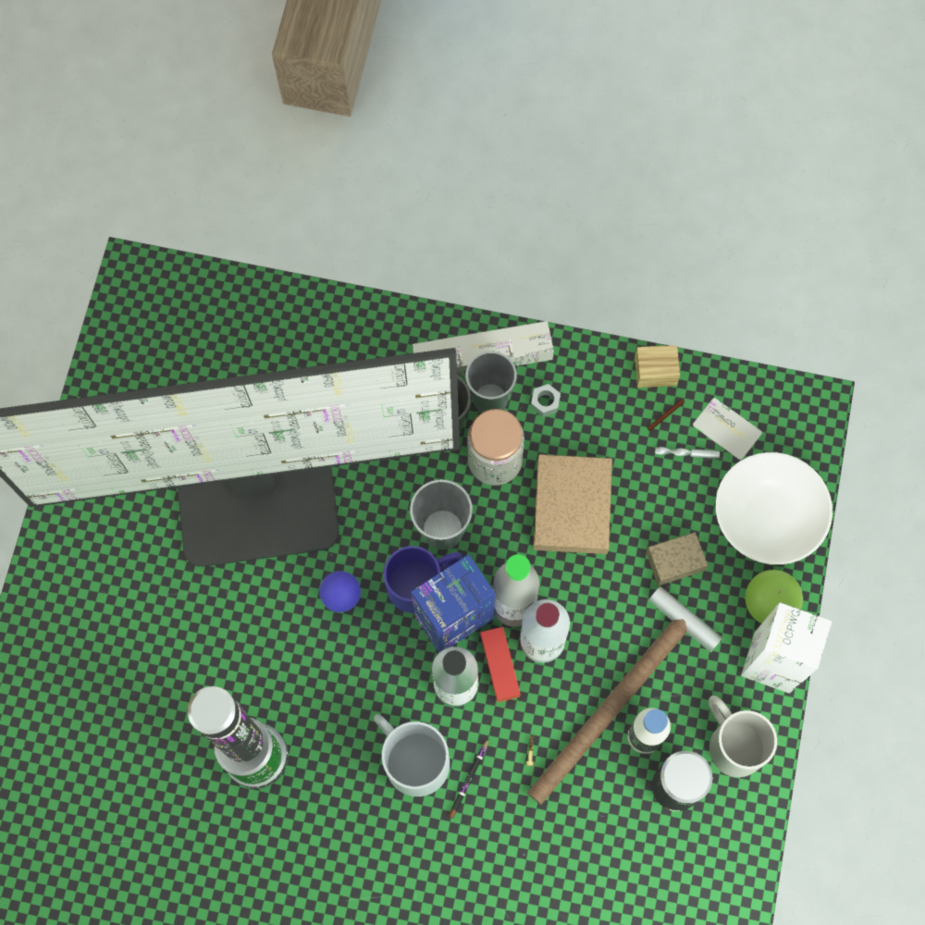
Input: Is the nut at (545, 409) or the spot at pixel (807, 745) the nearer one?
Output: the nut at (545, 409)
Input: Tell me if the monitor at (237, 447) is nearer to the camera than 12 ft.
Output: yes
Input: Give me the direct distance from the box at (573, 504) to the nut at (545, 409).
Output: 0.5 ft
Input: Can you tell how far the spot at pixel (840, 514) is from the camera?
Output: 10.4 ft
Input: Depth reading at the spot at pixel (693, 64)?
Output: 11.4 ft
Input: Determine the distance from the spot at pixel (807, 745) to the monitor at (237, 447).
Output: 4.8 ft
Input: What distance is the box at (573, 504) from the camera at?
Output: 7.5 ft
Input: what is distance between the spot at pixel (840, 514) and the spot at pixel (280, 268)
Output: 4.0 ft
